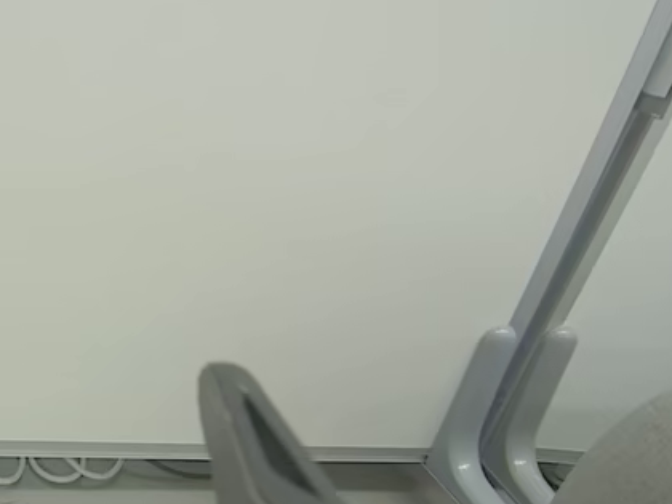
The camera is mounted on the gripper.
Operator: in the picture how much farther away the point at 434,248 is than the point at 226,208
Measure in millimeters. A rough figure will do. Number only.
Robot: 115
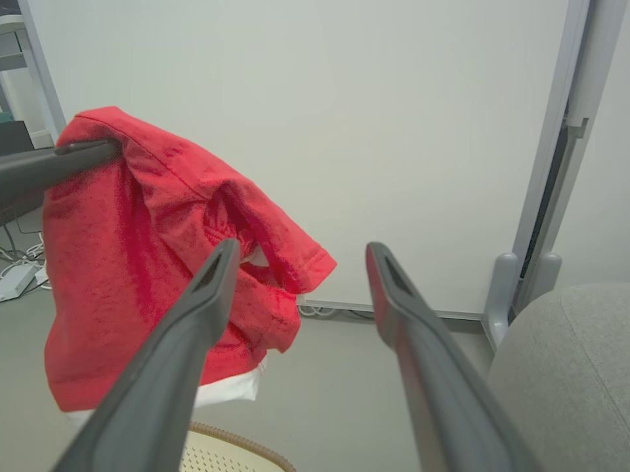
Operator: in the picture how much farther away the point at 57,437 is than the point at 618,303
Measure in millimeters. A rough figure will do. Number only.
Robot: 231
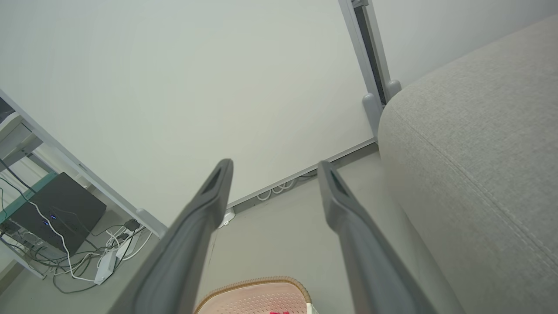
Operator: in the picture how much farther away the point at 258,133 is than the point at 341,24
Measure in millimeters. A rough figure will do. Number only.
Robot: 153
